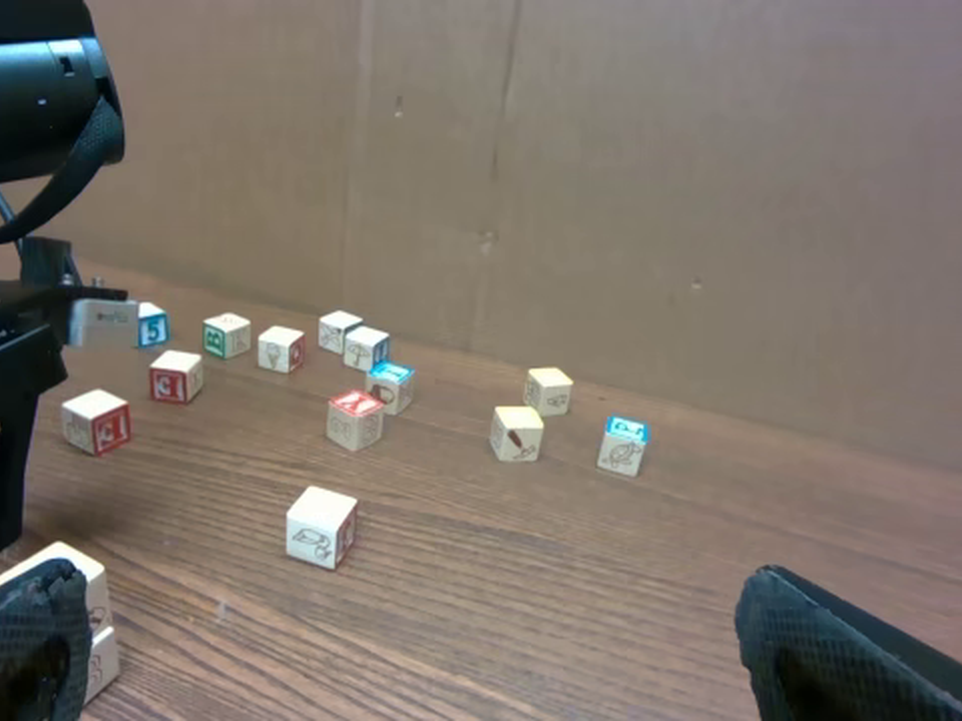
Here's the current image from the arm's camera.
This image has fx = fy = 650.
how far do the fingers have to go forward to get to the pale wooden cube at pixel (321, 513)
Measure in cm. Digits only. -> 21.8
how far left-right is the pale wooden cube at pixel (321, 513) relative to the hand
Measure in cm. -> left by 6.1
